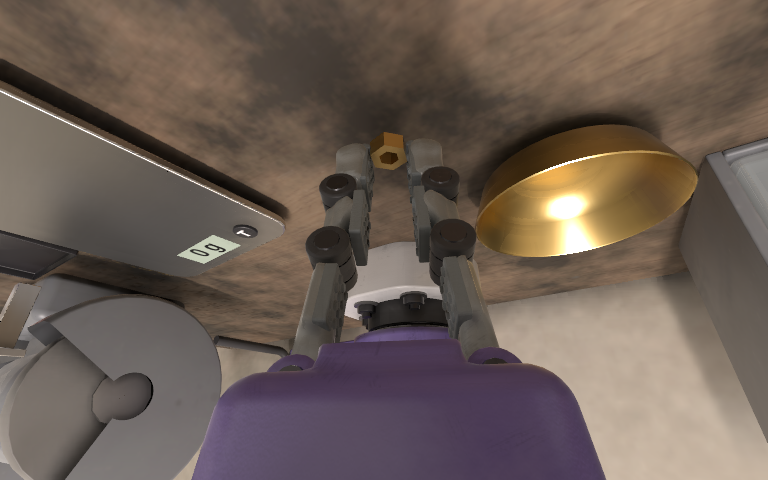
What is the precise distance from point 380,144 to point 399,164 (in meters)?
0.012

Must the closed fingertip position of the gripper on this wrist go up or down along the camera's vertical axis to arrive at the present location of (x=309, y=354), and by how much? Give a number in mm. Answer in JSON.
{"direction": "down", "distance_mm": 49}

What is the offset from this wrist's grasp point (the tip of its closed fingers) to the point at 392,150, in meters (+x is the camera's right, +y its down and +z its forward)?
(0.001, -0.012, 0.000)

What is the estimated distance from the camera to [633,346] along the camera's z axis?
40.8cm

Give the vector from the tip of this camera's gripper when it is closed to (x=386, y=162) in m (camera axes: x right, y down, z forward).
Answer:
(-0.001, -0.009, 0.007)

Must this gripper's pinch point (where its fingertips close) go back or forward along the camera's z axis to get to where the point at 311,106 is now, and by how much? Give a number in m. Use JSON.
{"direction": "forward", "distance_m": 0.049}

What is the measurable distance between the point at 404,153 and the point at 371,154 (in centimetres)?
1.3

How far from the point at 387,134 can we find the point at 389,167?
1.4 cm

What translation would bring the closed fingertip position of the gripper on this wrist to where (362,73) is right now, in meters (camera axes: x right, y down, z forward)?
(-0.012, -0.057, 0.032)

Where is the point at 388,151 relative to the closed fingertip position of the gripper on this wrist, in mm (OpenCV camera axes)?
(-1, -11, 0)

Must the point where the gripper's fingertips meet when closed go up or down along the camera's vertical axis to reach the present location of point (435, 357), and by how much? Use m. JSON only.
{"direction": "down", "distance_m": 0.044}

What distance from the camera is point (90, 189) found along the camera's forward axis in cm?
20.9

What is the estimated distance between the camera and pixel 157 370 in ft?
1.104

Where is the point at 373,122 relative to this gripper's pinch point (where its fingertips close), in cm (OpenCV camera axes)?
(-0.8, -4.3, 6.0)

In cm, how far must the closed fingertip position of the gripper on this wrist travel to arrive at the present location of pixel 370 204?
1.1

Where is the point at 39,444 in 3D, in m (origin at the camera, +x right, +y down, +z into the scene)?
(-0.271, 0.161, 0.268)

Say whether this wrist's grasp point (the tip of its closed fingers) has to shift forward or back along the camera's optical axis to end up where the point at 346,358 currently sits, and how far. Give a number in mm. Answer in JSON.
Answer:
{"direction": "back", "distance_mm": 64}

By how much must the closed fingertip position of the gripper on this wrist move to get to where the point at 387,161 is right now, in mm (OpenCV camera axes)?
(-1, -9, 7)

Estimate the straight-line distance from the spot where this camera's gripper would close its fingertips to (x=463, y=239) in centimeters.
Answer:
4.6

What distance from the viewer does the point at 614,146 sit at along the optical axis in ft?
0.513
